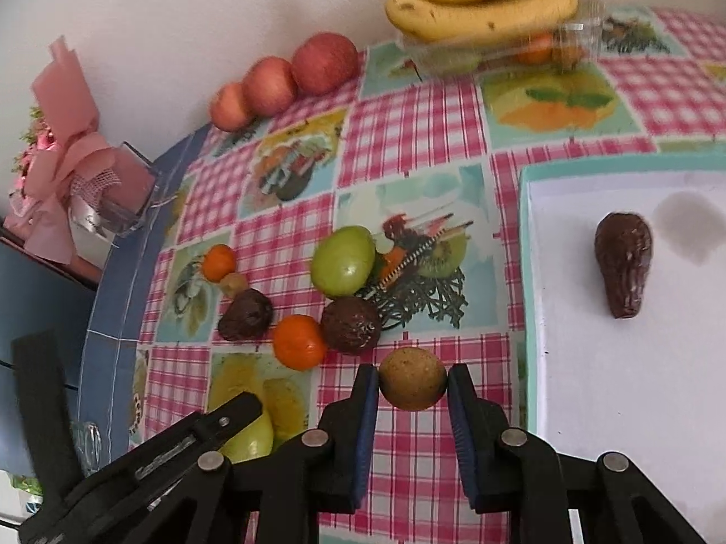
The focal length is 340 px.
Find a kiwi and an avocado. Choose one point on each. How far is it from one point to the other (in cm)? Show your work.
Kiwi: at (411, 377), depth ≈ 11.6 cm
Avocado: at (624, 263), depth ≈ 14.6 cm
Offset in the image plane ≈ 11.5 cm
Depth offset = 14.6 - 11.6 = 3.0 cm
Total distance = √(offset in the image plane² + depth offset²) = √(11.5² + 3.0²) = 11.9 cm
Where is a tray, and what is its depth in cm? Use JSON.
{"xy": [688, 171], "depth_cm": 15.2}
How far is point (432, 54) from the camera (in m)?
0.240
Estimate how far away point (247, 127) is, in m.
0.395
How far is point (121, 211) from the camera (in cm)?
40.2
